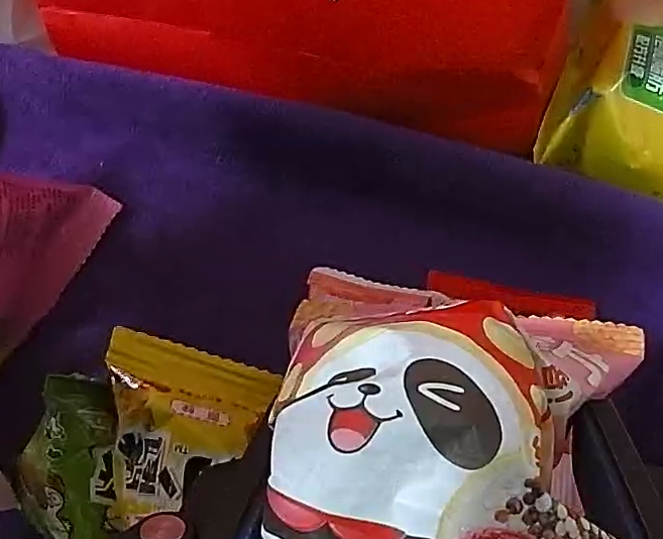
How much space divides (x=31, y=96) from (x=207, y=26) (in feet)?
0.328

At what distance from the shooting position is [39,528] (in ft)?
0.514

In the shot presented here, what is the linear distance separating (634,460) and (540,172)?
122 mm

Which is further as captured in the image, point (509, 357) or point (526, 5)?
point (526, 5)

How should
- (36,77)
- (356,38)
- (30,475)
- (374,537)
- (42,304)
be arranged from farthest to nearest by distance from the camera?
(36,77), (42,304), (356,38), (30,475), (374,537)

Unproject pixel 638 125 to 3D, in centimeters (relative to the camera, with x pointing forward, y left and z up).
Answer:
(19.0, -10.4, 5.0)

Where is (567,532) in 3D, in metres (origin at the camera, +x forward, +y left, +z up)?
(0.066, -0.027, -0.032)

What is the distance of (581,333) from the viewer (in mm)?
124

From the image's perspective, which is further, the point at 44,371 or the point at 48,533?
the point at 44,371

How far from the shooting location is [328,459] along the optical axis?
0.075 metres

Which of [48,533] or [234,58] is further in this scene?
[234,58]

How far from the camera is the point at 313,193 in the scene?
0.725 feet

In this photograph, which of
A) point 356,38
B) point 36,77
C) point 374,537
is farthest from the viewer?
point 36,77

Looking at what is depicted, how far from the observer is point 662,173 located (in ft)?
0.629

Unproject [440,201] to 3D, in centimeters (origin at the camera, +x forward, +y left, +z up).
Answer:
(20.3, -3.6, 2.3)

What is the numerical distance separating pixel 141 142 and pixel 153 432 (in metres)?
0.143

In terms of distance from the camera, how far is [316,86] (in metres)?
0.213

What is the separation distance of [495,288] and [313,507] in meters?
0.134

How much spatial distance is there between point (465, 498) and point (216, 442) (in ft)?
0.243

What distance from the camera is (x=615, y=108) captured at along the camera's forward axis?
0.630 feet

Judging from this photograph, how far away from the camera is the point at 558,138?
0.201 meters

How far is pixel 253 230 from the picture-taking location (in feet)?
0.725

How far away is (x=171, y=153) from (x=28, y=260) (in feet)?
0.231
